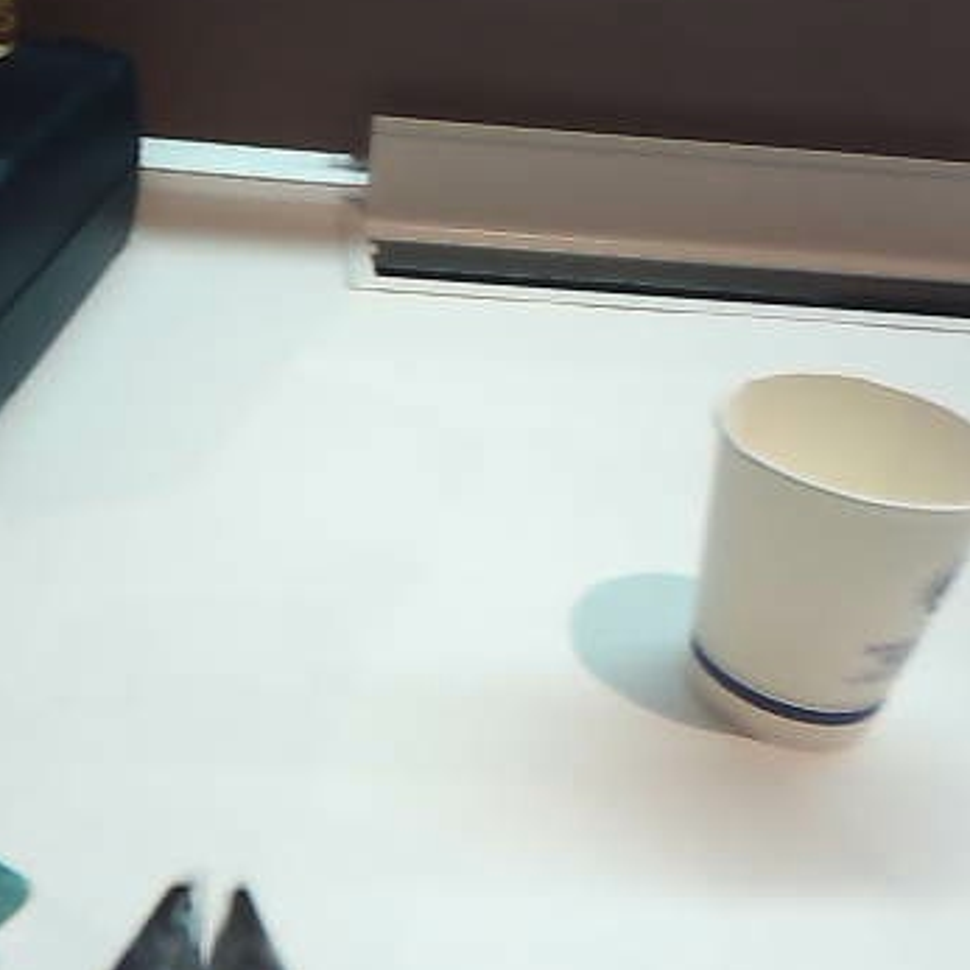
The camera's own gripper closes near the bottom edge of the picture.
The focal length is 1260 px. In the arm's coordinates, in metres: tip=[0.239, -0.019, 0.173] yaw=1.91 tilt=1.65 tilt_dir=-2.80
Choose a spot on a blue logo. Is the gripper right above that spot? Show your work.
Blue logo: at (937, 591)
Spot straight below the gripper: below the image
Error right in the image ≈ 0.166 m
Error up in the image ≈ 0.205 m
Image right, in the arm's axes = (cos(yaw), sin(yaw)) = (cos(1.91), sin(1.91)) = (-0.333, 0.943)
Image up, in the arm's axes = (-sin(yaw), cos(yaw)) = (-0.943, -0.333)
Move = error right · image right + error up · image up = 0.166 · (-0.333, 0.943) + 0.205 · (-0.943, -0.333) = (-0.249, 0.088) m
New position = tip + move = (0.239, -0.019) + (-0.249, 0.088) = (-0.010, 0.069) m
Distance to move = √((-0.249)² + 0.088²) = 0.264 m
Lined up (within 0.02 m)? 0.264 ≥ 0.02, so no
